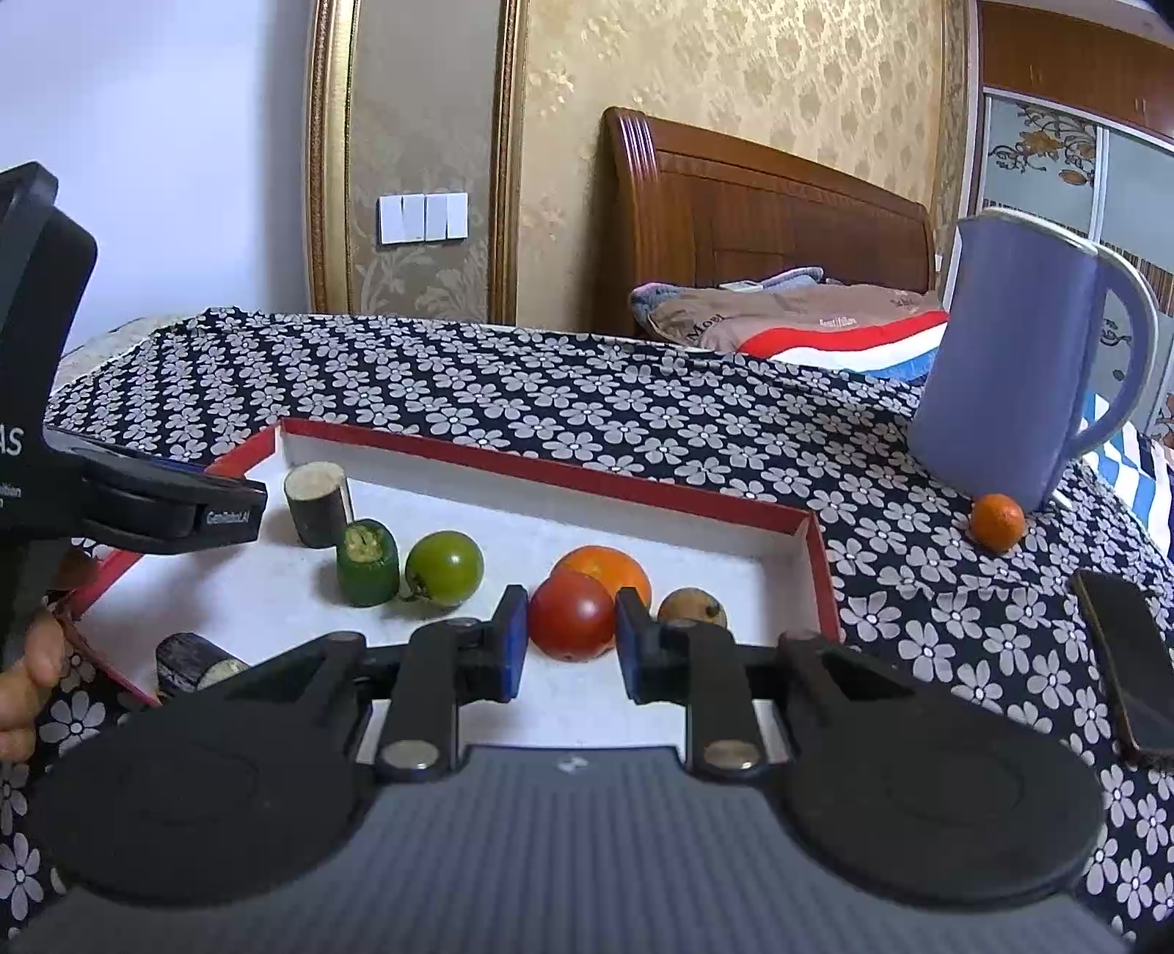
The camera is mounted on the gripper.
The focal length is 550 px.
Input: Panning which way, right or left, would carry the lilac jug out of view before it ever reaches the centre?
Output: left
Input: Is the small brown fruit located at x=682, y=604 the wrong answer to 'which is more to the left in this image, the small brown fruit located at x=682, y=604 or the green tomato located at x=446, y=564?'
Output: yes
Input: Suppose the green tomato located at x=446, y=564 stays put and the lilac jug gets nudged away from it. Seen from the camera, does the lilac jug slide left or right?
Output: right
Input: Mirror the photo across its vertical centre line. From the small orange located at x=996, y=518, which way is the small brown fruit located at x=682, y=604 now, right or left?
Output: right
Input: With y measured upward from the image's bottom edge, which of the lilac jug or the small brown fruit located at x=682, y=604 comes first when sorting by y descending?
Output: the lilac jug
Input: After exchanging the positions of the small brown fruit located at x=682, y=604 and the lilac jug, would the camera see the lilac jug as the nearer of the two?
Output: yes
